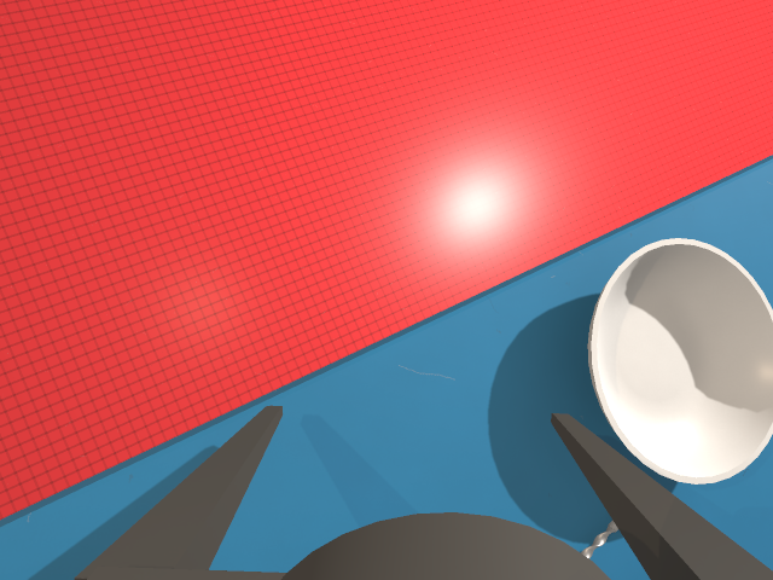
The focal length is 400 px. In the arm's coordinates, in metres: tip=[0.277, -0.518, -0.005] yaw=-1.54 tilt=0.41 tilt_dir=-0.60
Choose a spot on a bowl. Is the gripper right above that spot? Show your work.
Bowl: at (685, 360)
Spot straight below the gripper: (397, 402)
Error right in the image ≈ 0.164 m
Error up in the image ≈ 0.021 m
Image right, in the arm's axes = (cos(yaw), sin(yaw)) = (cos(-1.54), sin(-1.54)) = (0.031, -1.000)
Image up, in the arm's axes = (-sin(yaw), cos(yaw)) = (1.000, 0.031)
Move = error right · image right + error up · image up = 0.164 · (0.031, -1.000) + 0.021 · (1.000, 0.031) = (0.026, -0.163) m
New position = tip + move = (0.277, -0.518) + (0.026, -0.163) = (0.303, -0.681) m
Distance to move = √(0.026² + (-0.163)²) = 0.165 m
Lined up (within 0.02 m)? 0.165 ≥ 0.02, so no
